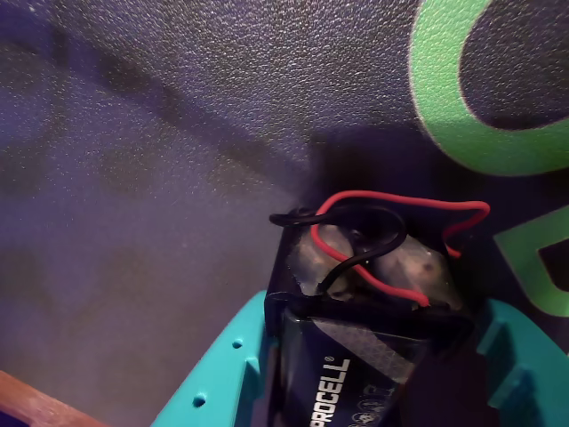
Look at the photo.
### Work out how far pixel [180, 194] is from the camera's viewpoint. I need it in inches. Leave out the unit.
5.0

### Give me the depth of pixel [352, 52]. I need it in inches. Leave out the unit.
3.6

### Which is the more faraway one, pixel [155, 305] or pixel [66, 51]?
pixel [155, 305]

### What's the depth of pixel [158, 75] in this frame? I need it in inches. Leave out the unit.
4.2

